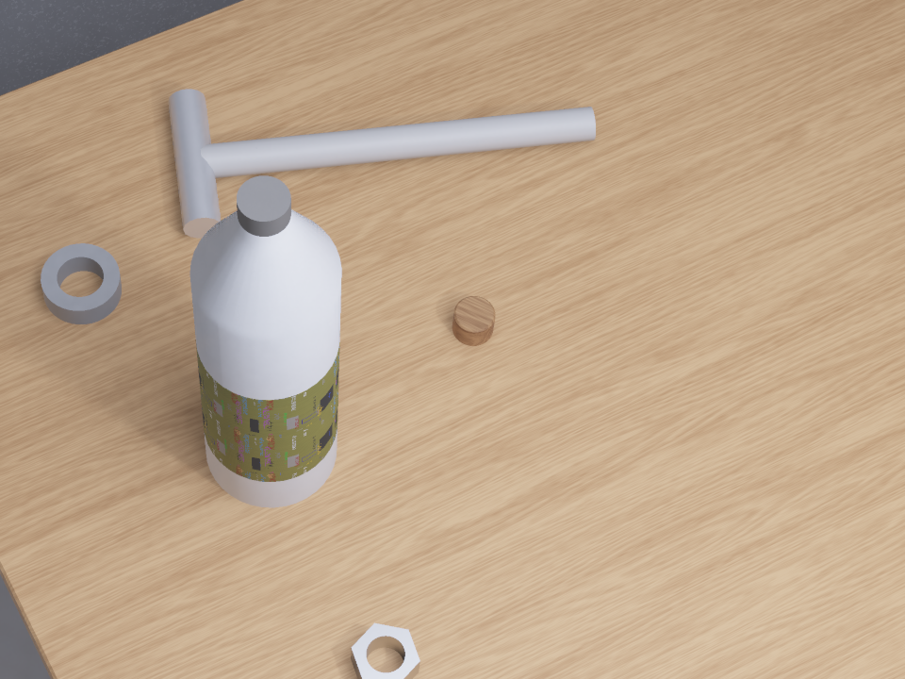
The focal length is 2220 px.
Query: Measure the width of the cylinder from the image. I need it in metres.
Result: around 0.03 meters
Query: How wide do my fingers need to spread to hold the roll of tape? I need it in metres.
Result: around 0.05 meters
